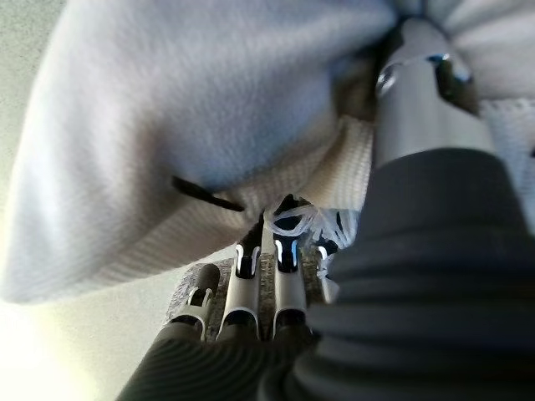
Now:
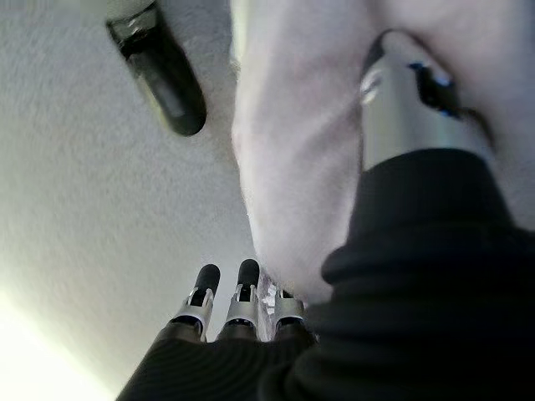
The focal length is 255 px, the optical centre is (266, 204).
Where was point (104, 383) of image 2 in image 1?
[40, 335]
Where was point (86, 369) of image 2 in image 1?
[26, 316]
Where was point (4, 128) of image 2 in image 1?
[10, 55]
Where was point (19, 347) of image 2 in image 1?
out of view
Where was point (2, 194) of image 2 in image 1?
out of view
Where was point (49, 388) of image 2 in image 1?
out of view
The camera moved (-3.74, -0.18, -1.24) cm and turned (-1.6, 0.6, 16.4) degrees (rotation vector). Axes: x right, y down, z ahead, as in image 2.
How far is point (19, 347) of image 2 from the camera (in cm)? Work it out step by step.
In image 1: out of view, so can't triangulate
Depth ≈ 48.9 cm
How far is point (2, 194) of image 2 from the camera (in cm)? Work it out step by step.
In image 1: out of view, so can't triangulate
Depth ≈ 36.6 cm
